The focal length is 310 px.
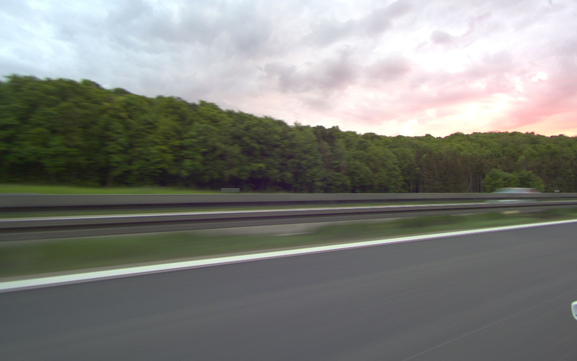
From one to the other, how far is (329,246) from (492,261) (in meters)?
3.22

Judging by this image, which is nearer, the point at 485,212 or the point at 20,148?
the point at 485,212

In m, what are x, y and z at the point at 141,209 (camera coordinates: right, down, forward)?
(-3.68, 0.70, 7.78)

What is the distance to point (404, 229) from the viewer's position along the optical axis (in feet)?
30.8

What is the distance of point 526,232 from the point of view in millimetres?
9837

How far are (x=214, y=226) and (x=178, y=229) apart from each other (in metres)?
0.72

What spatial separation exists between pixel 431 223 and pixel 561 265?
5.31 meters

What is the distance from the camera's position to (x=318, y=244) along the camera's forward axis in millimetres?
7220

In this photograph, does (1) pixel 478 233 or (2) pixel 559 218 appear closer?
(1) pixel 478 233

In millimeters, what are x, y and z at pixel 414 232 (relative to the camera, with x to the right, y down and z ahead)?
(3779, 1498, 9316)

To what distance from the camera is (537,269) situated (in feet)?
18.4

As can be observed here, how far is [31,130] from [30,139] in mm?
2201

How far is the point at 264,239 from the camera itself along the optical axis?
25.2 feet

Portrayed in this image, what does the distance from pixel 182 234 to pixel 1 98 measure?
102857mm

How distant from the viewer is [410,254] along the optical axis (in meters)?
6.46

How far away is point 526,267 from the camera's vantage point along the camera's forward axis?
574cm

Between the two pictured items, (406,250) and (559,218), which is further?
(559,218)

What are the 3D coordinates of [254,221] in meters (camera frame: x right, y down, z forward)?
(-0.77, 0.89, 7.04)

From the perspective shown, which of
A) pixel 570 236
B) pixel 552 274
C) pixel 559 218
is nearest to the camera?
pixel 552 274

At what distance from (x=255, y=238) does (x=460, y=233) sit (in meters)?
6.21

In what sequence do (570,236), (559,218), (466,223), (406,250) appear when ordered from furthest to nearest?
(559,218), (466,223), (570,236), (406,250)

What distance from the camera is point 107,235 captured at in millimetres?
5513

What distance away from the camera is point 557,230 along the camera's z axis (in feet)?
33.9
